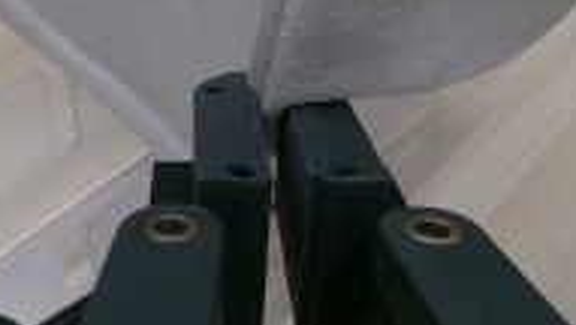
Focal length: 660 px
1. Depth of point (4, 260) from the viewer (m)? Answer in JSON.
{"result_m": 0.234}
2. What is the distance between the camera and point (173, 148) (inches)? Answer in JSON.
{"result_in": 6.8}
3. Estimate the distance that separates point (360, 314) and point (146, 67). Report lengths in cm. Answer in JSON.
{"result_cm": 10.7}
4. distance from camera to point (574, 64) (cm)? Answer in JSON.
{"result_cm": 32.7}
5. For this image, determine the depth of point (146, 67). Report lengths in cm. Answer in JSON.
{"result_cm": 17.4}
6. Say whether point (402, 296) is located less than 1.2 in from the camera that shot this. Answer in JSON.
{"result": false}
